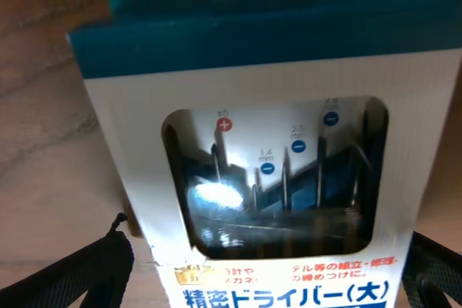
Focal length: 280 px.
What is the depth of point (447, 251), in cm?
7.8
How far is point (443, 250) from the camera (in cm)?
7.8
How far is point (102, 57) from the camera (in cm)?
5.3
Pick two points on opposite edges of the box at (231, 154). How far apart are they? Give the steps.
Real size ≈ 7.4 cm
Edges: (112, 154), (434, 154)
Apparent size = 434 - 112 = 322 px
